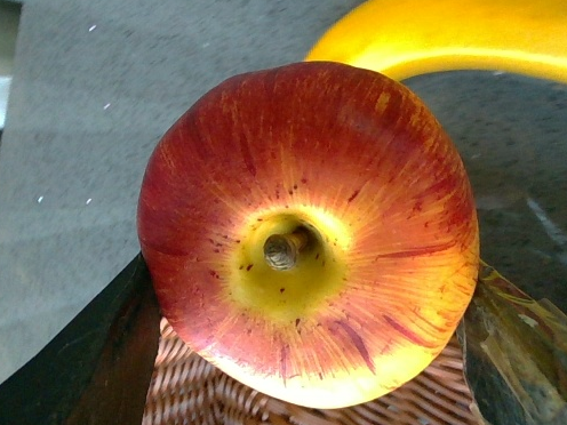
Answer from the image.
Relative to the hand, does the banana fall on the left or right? right
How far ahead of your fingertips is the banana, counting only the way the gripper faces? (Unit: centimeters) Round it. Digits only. 9
